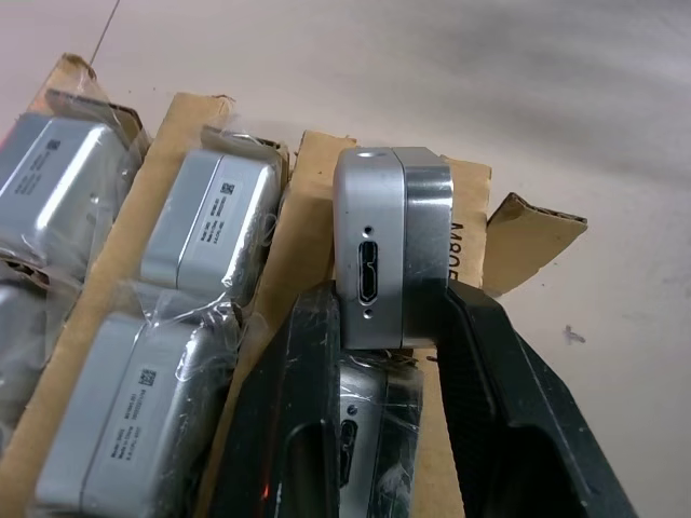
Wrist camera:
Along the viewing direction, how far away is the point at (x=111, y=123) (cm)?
12 centimetres
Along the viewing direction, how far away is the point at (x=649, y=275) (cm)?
17 centimetres
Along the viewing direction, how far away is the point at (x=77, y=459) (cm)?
8 centimetres
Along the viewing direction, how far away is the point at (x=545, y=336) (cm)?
15 centimetres
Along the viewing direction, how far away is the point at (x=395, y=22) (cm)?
21 centimetres
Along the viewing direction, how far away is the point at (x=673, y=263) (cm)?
17 centimetres
